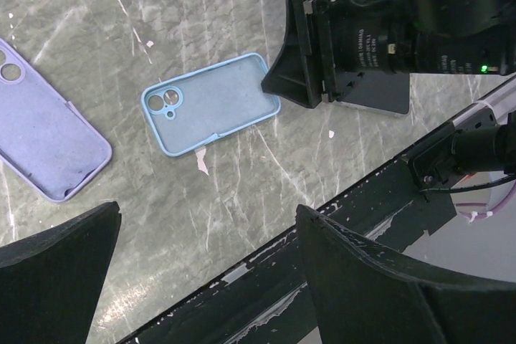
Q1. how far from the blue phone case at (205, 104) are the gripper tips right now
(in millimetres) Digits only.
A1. 216

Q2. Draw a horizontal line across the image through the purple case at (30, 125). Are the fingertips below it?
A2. yes

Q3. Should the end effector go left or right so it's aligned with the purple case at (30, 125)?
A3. left

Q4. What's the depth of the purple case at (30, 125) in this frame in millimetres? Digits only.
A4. 283

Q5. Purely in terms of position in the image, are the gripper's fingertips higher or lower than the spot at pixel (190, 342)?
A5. higher

